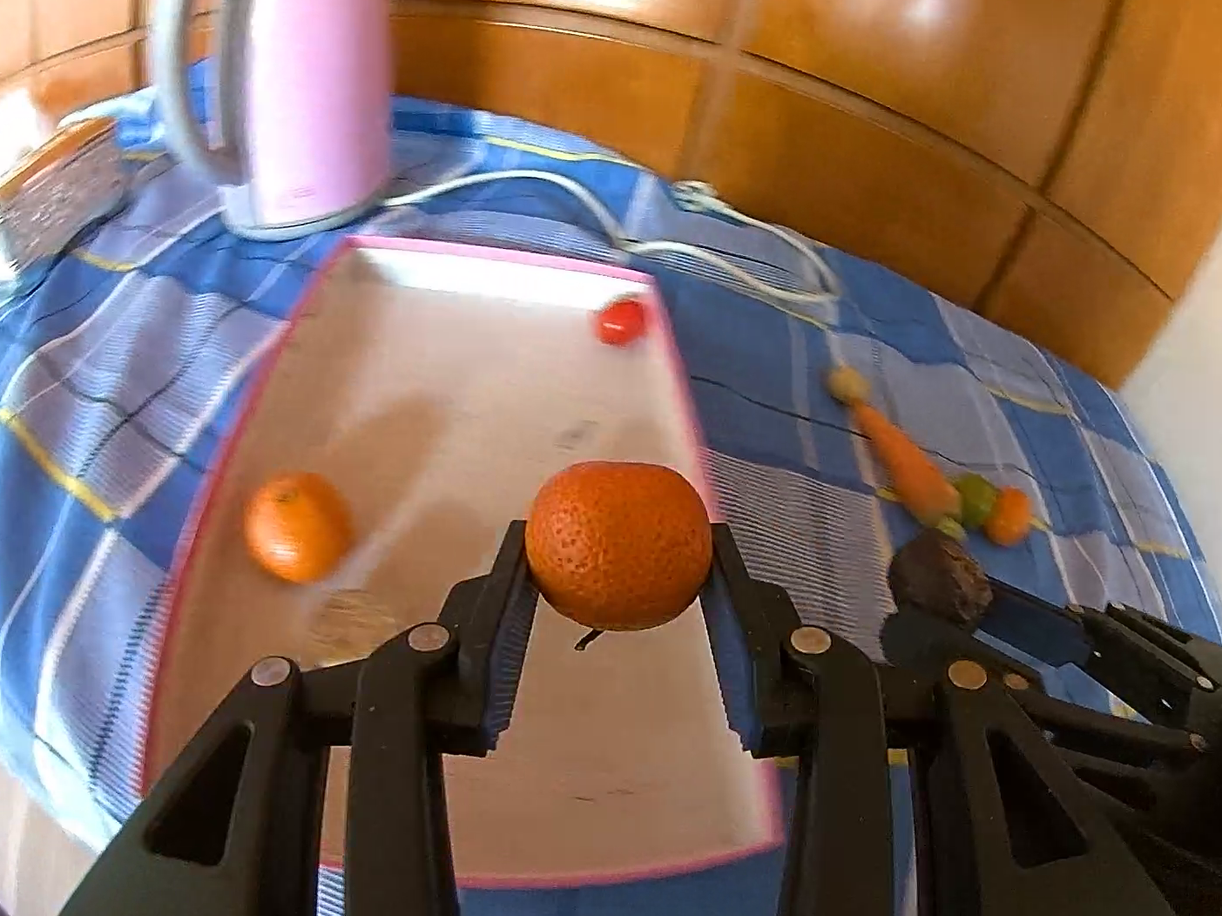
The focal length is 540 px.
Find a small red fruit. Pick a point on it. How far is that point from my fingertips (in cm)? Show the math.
Where the fingertips would meet: pixel (614, 534), depth: about 13.1 cm
Small red fruit: pixel (621, 320), depth: about 29.0 cm
Forward = object depth - fingertip depth = 29.0 - 13.1 = 15.9 cm
Right of the fingertips: about 0.3 cm
Down from the fingertips: about -7.5 cm
Distance = sqrt(forward^2 + right^2 + down^2) = sqrt(15.9^2 + 0.3^2 + (-7.5)^2) = 17.6 cm
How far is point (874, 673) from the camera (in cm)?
6.7
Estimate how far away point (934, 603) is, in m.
0.129
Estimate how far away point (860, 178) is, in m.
0.463
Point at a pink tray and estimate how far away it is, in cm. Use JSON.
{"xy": [680, 390], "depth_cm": 24.8}
